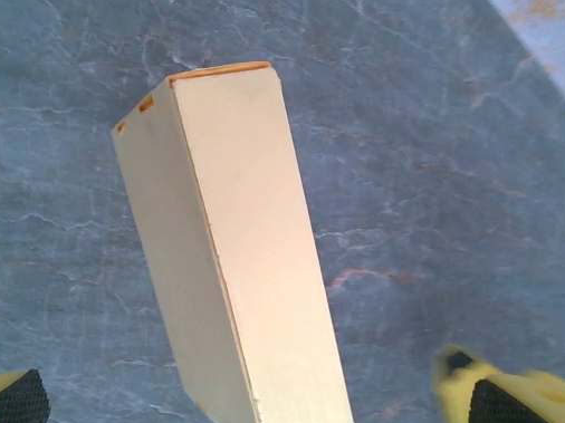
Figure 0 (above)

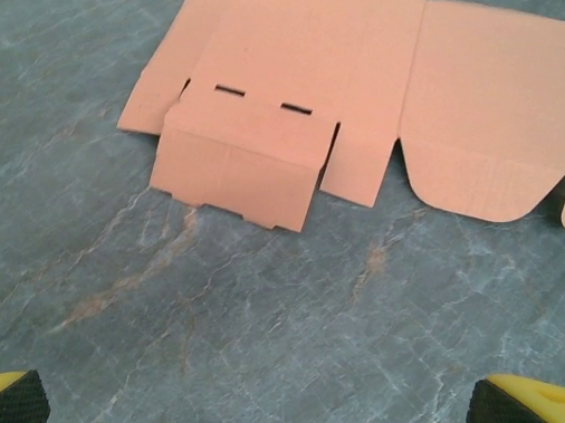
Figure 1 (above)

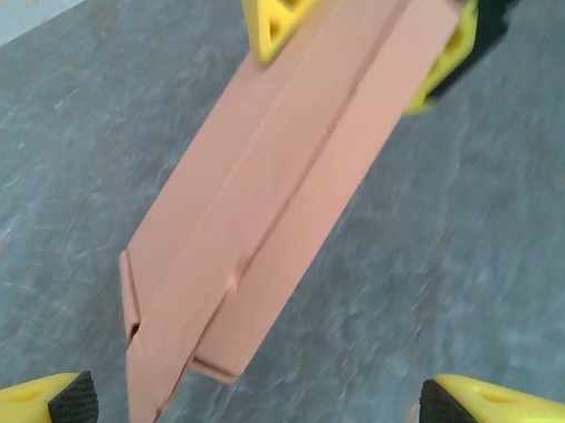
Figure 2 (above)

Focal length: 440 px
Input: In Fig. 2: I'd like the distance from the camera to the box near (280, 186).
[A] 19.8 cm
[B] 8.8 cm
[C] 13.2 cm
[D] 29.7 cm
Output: [C]
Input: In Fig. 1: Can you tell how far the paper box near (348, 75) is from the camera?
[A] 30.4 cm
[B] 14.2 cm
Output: [A]
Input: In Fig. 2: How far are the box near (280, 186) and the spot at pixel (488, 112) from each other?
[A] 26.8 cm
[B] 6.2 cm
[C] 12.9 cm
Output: [A]
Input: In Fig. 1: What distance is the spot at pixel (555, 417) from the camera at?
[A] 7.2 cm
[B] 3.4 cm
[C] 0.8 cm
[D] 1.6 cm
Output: [A]
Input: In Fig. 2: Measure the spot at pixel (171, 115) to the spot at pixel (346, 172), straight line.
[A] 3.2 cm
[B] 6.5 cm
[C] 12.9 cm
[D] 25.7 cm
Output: [D]
